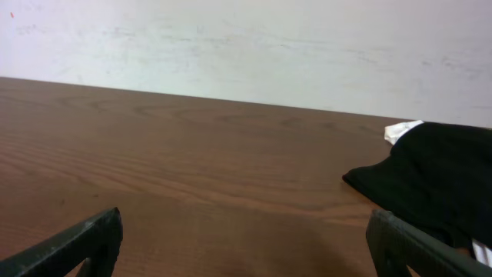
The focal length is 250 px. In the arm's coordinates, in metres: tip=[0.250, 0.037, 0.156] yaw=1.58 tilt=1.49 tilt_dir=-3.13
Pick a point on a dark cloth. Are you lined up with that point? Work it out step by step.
Dark cloth: at (429, 184)
Where the gripper would land, going straight down: below the picture
Offset right in the picture ≈ 0.262 m
Offset up in the picture ≈ 0.211 m
Picture right, in the arm's axes = (cos(yaw), sin(yaw)) = (cos(1.58), sin(1.58)) = (-0.009, 1.000)
Picture up, in the arm's axes = (-sin(yaw), cos(yaw)) = (-1.000, -0.009)
Move = offset right × picture right + offset up × picture up = 0.262 × (-0.009, 1.000) + 0.211 × (-1.000, -0.009) = (-0.213, 0.260) m
Target = tip + move = (0.250, 0.037) + (-0.213, 0.260) = (0.037, 0.297) m
Length of the move = √((-0.213)² + 0.260²) = 0.336 m
Lined up (within 0.02 m)? 0.336 ≥ 0.02, so no
